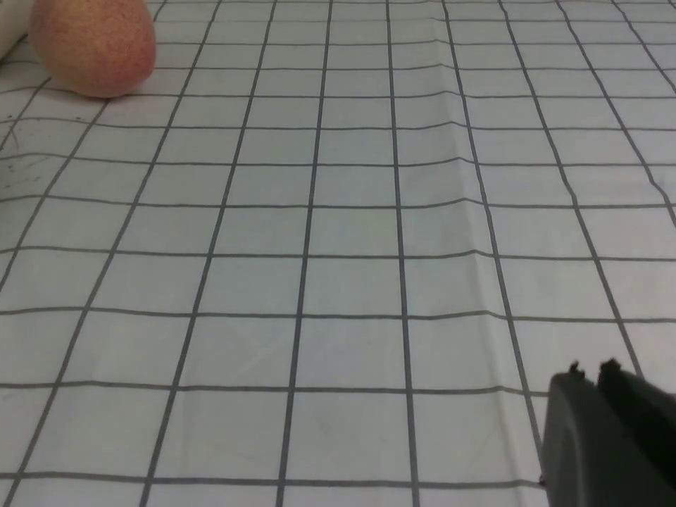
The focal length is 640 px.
Prompt: What is the depth value of the spot at (x=584, y=298)?
Response: The camera is 28.9 cm from the spot at (x=584, y=298).

Prompt: Need depth of the spot at (x=133, y=211) from the camera.
Response: About 34.8 cm from the camera.

Prompt: Tell me how far into the scene the spot at (x=160, y=313) sits, measured from the camera.
Response: Estimated at 29.2 cm.

Prompt: The spot at (x=474, y=407) or the spot at (x=462, y=76), farther from camera?
Response: That's the spot at (x=462, y=76).

Prompt: Need the farther of the spot at (x=574, y=84) and the spot at (x=386, y=30) from the camera.
Response: The spot at (x=386, y=30) is the farther one.

